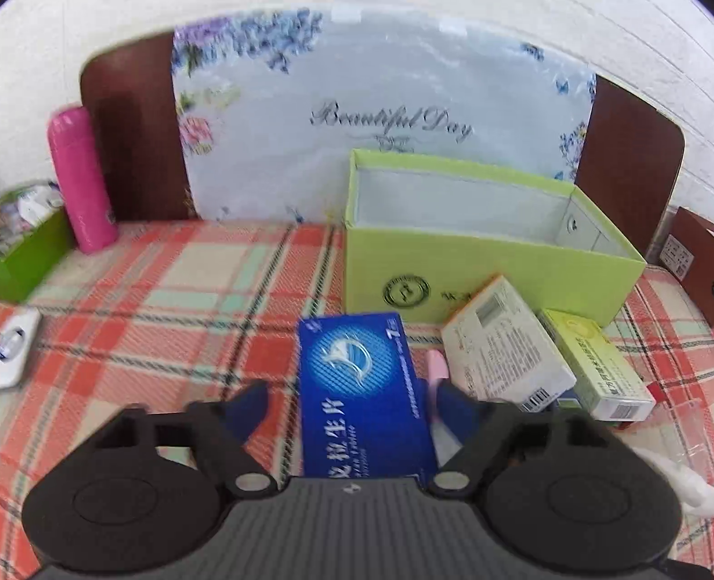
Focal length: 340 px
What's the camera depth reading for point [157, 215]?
0.400 m
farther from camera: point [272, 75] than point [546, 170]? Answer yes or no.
no
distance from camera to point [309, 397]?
0.146 m
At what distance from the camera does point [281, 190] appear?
0.385 m
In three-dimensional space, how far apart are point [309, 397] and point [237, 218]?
0.326 m
